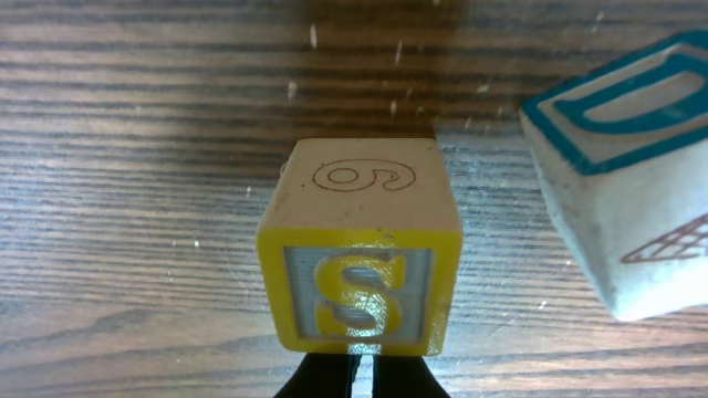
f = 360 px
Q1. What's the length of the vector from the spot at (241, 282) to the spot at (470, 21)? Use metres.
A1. 0.086 m

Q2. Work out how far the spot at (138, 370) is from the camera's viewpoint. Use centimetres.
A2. 13.4 cm

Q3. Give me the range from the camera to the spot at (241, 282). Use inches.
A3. 4.0 in

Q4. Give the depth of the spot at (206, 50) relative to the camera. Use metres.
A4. 0.068 m

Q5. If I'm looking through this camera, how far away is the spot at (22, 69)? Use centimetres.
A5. 7.2 cm

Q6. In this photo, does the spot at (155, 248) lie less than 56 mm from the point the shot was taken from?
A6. no

